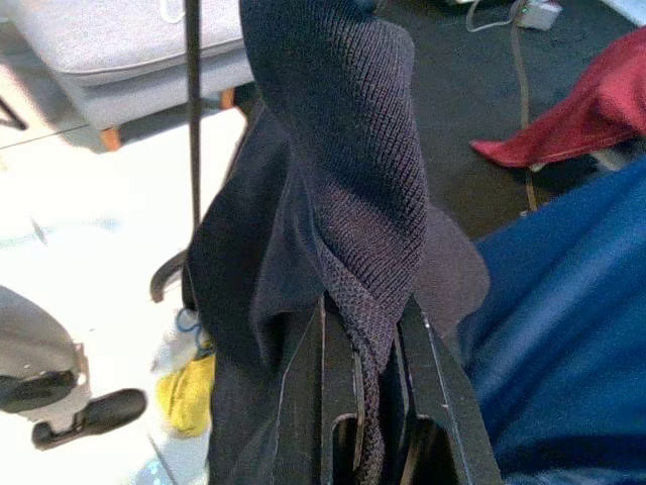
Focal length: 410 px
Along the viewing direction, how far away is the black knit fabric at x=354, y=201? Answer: 8.0 centimeters from the camera.
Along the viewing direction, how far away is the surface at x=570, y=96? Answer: 114.8 centimeters from the camera.
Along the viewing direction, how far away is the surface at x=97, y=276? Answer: 88.9 centimeters from the camera.
